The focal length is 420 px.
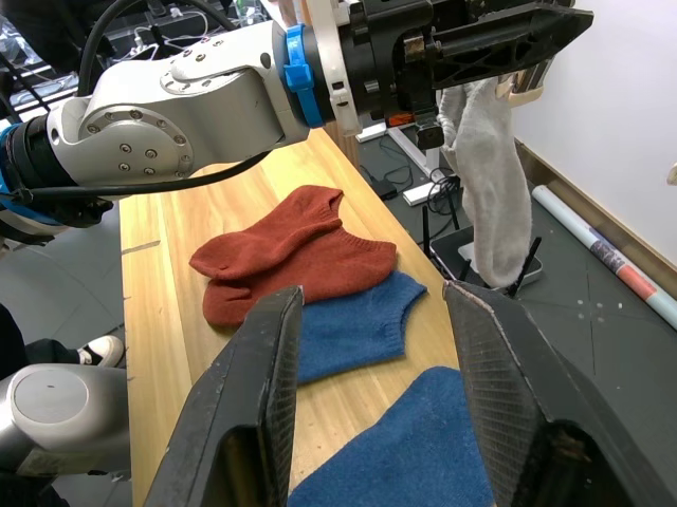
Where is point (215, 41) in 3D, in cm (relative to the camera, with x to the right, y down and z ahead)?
(-6.1, -10.4, 20.2)

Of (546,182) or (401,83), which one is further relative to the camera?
(546,182)

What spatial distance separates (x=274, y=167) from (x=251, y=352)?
515mm

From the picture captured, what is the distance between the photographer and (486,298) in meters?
0.082

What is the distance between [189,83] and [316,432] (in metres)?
0.252

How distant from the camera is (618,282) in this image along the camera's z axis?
3.655ft

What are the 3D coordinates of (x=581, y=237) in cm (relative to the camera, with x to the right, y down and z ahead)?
(70.9, -4.2, 119.8)

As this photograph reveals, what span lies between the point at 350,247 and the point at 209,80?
24.7 cm

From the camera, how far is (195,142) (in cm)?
20.8

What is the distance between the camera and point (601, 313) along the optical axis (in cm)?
106.4

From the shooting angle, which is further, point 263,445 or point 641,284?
point 641,284

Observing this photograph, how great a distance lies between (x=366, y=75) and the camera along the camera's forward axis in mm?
193

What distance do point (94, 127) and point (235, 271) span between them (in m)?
0.208

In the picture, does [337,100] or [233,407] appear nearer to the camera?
[233,407]

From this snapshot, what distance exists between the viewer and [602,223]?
3.803ft

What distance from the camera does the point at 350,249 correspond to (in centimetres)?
41.3

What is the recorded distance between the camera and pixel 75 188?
0.725 feet

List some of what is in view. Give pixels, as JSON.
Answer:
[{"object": "light grey sock", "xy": [491, 180]}]
